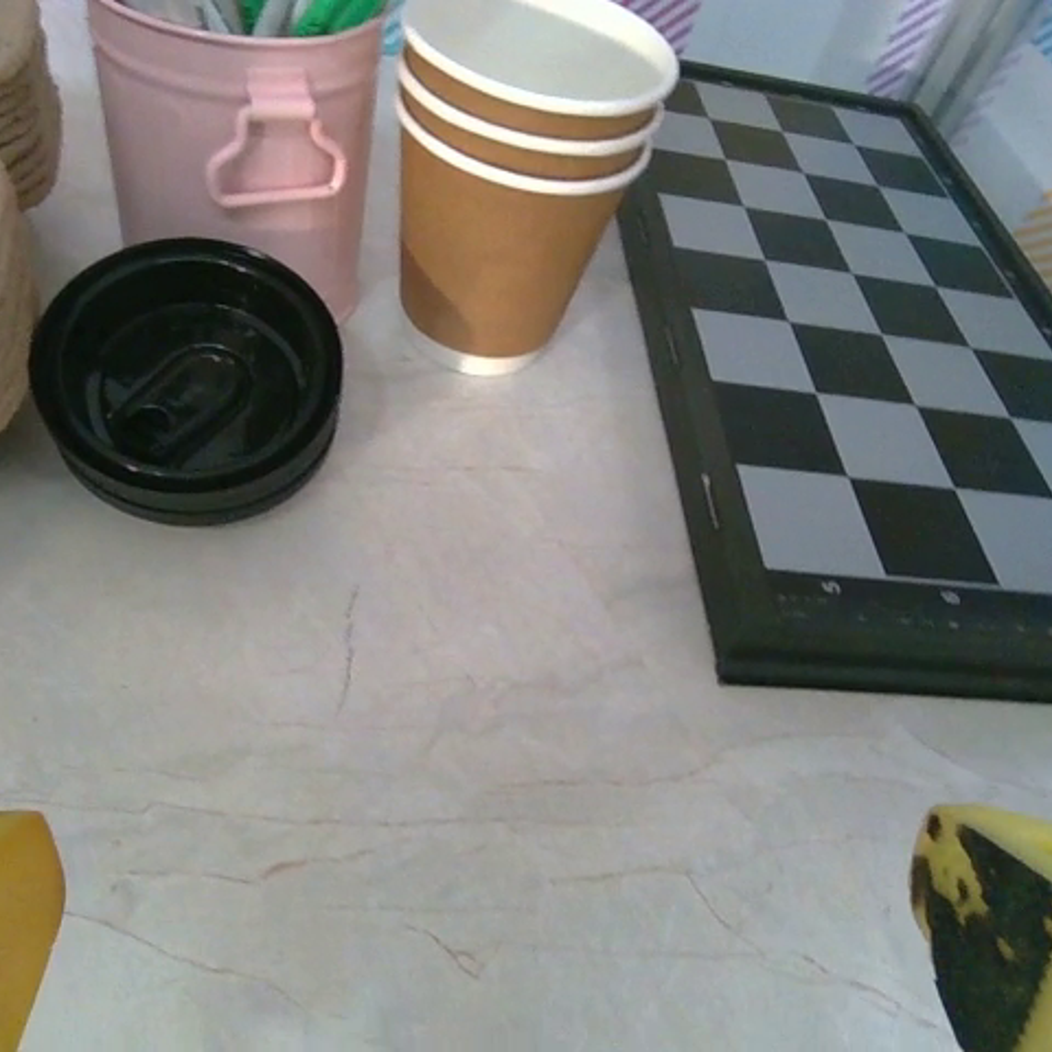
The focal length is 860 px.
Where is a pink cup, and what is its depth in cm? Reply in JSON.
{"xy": [235, 132], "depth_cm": 25.5}
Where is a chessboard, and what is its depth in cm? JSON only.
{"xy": [932, 505], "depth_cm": 28.4}
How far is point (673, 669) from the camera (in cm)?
27.5
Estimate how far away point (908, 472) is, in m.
0.292
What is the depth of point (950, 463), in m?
0.298
